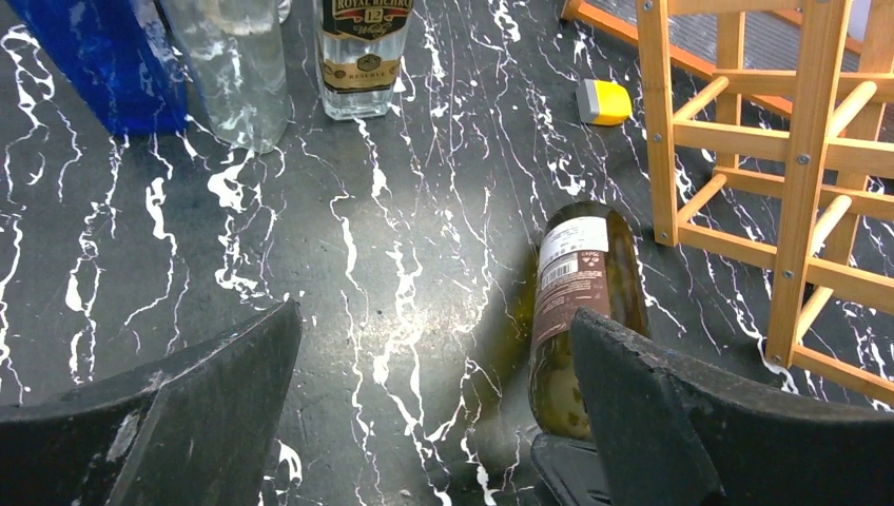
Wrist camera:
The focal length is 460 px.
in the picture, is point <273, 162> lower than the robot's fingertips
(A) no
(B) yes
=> (A)
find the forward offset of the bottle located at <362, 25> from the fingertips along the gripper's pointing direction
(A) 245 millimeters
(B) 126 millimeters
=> (A)
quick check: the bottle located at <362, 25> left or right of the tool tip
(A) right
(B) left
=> (B)
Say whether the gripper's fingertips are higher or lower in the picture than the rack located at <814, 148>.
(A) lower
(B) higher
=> (A)
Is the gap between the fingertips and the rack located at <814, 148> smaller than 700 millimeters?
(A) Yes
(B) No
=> (A)
